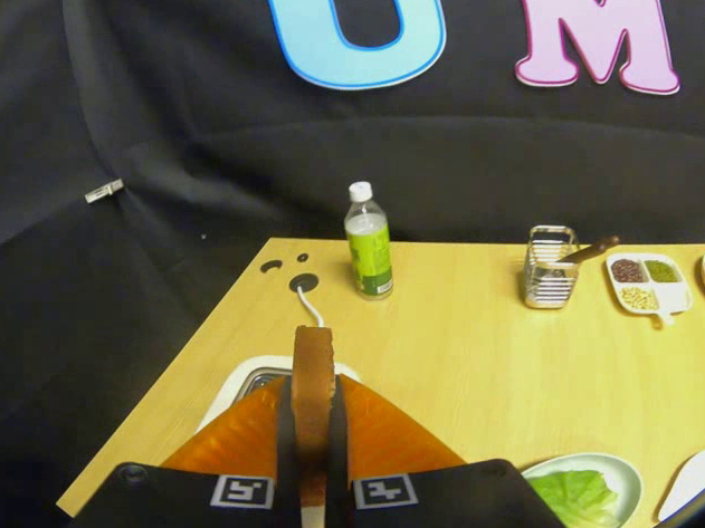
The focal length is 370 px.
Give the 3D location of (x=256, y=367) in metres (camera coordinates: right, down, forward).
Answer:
(-0.085, 0.109, 0.312)

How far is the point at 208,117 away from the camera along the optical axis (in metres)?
0.635

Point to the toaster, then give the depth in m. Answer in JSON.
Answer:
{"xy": [254, 377], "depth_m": 0.309}

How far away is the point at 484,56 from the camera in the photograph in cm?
46.2

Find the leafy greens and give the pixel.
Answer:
(575,499)

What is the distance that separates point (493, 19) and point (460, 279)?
490 mm

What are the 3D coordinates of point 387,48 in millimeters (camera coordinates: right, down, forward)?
(64, -390, 486)

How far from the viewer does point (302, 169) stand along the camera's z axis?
0.678 m

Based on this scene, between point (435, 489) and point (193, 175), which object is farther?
point (193, 175)

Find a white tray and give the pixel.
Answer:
[697, 478]

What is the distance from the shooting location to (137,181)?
0.716 meters

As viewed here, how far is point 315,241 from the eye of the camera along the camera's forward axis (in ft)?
2.474

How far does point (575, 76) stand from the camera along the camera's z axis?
439 mm

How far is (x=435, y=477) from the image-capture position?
7.5cm

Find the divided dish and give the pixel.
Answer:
(647, 282)

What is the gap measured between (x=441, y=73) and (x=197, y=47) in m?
0.455

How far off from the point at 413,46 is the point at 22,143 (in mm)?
769

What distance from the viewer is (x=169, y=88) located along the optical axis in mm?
599

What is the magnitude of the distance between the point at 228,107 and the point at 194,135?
0.378 feet

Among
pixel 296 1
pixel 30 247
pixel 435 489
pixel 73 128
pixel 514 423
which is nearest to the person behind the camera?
pixel 435 489

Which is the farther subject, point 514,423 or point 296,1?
point 296,1
